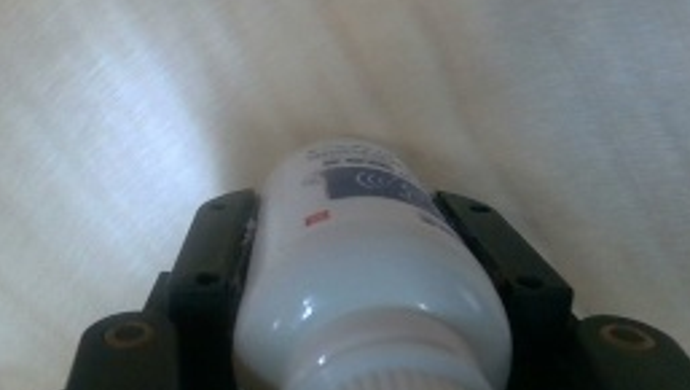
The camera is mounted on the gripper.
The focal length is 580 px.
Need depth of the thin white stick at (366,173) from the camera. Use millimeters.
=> not in the image
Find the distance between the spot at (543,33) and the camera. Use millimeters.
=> 104 millimetres
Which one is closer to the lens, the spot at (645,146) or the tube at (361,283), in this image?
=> the tube at (361,283)
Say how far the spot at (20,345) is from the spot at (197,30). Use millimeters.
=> 76 millimetres
